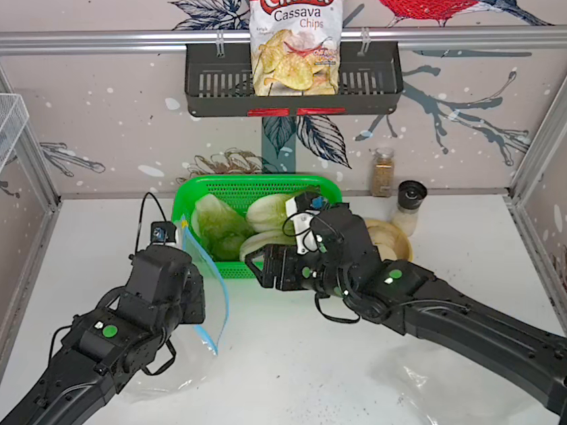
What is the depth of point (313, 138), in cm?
118.6
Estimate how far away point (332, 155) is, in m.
1.224
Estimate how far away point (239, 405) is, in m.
0.889
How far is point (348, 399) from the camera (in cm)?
90.4
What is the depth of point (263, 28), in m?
0.887
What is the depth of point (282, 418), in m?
0.885
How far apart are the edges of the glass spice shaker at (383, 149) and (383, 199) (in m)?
0.122
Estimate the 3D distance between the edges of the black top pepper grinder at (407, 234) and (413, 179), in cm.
12.6
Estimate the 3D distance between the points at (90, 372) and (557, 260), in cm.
107.1
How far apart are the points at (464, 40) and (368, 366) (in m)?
0.653
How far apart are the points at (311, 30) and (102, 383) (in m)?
0.680
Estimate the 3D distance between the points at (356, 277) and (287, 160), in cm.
66.0
